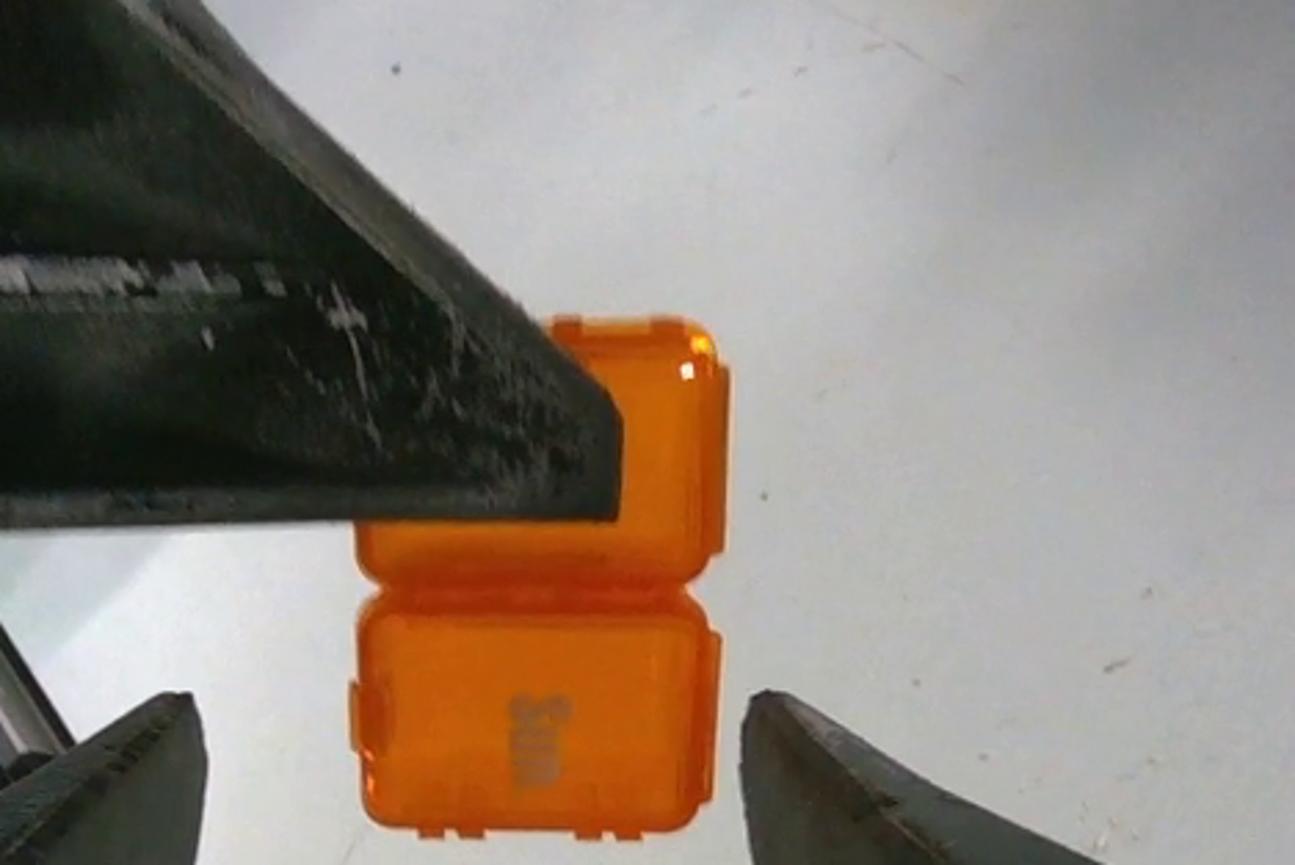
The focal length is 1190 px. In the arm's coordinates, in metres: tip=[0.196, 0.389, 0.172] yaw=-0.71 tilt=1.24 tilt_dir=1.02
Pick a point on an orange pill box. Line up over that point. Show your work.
Orange pill box: pixel (537, 689)
Going straight down, the gripper lands at: (472, 719)
Gap right in the picture ~ 0.015 m
Gap up in the picture ~ 0.000 m
Picture right, in the arm's axes = (cos(yaw), sin(yaw)) = (cos(-0.71), sin(-0.71)) = (0.758, -0.652)
Picture up, in the arm's axes = (-sin(yaw), cos(yaw)) = (0.652, 0.758)
Move = gap right * picture right + gap up * picture up = 0.015 * (0.758, -0.652) + 0.000 * (0.652, 0.758) = (0.011, -0.010) m
Goal = tip + move = (0.196, 0.389) + (0.011, -0.010) = (0.207, 0.379) m
Distance to move = sqrt(0.011**2 + (-0.010)**2) = 0.015 m
Lined up before moving (within 0.02 m)? 0.015 < 0.02, so yes
